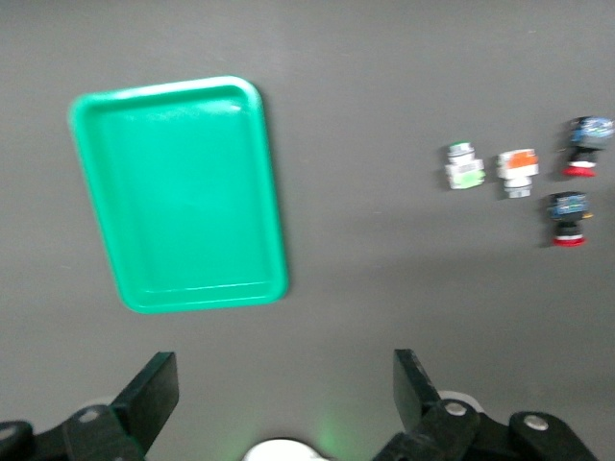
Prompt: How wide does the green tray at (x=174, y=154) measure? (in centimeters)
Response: 26.8cm.

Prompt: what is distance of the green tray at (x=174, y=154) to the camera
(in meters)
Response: 0.545m.

